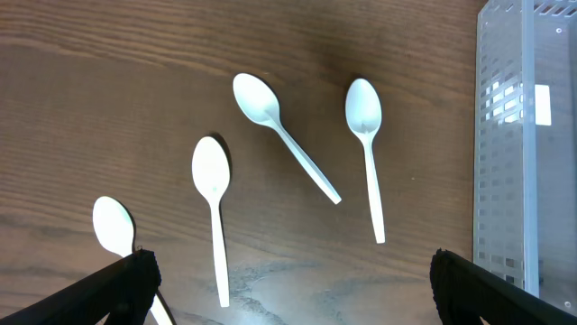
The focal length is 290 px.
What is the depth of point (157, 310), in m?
0.29
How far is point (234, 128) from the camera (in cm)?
31.7
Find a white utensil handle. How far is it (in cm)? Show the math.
Pixel: (307, 163)
Endpoints: (277, 125), (338, 202)
Size in pixels = sqrt((338 - 277)**2 + (202 - 125)**2) = 98 px
Real size ~ 10.2 cm
Distance = focal length * real size / size in pixels = 290 * 10.2 / 98 = 30.2 cm
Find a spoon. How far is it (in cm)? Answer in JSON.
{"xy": [257, 100], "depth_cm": 31.0}
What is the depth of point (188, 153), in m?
0.31
